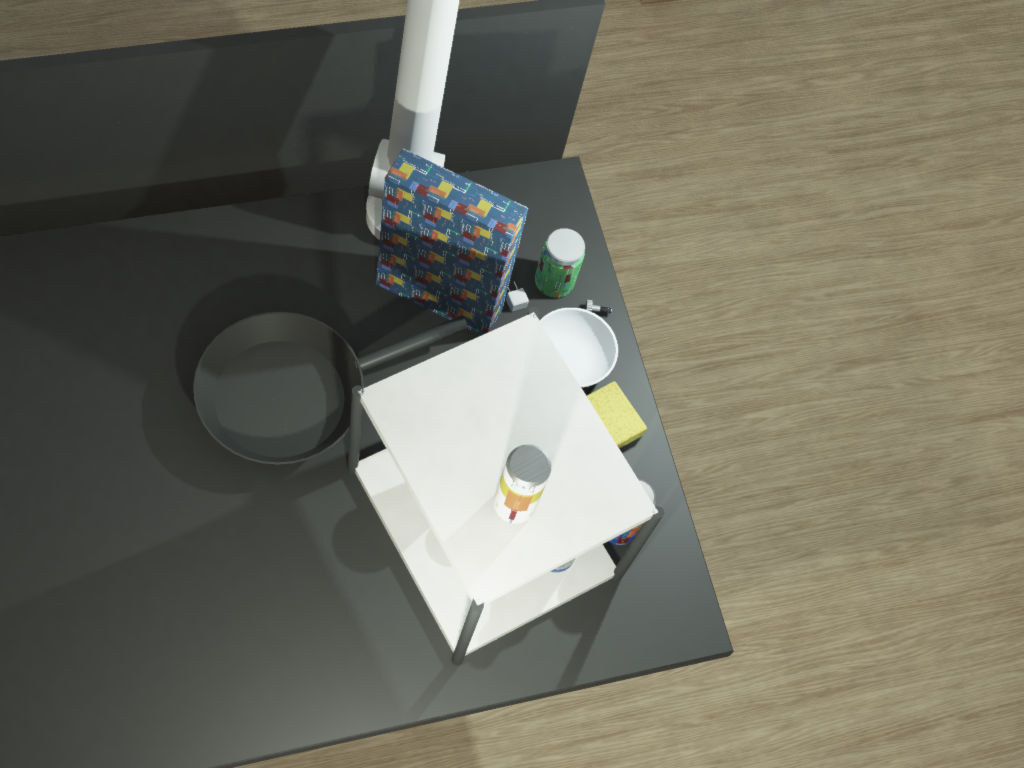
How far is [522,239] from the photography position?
220.2 cm

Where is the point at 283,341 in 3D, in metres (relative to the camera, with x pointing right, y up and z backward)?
(-0.338, 0.063, -2.070)

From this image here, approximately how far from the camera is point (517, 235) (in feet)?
6.25

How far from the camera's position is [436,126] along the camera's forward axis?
1986mm

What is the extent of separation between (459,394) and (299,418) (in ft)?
1.12

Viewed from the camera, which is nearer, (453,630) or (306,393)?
(453,630)

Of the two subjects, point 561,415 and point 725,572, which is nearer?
point 561,415

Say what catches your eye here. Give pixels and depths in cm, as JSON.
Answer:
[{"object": "can", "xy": [522, 483], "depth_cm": 159.9}, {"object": "sponge", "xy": [617, 415], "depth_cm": 205.5}]

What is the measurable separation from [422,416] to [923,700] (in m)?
1.54

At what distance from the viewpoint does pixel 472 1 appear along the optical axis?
343.7cm

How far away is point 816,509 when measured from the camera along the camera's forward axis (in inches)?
117.10

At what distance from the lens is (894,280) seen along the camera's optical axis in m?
3.25

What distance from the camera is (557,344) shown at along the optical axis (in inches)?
83.71

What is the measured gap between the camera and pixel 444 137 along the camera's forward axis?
7.463 ft

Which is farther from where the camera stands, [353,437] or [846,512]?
[846,512]

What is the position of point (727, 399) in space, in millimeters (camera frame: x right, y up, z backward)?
(471, -34, -3059)

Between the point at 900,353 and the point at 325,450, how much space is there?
5.467 feet

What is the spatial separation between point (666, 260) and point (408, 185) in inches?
55.51
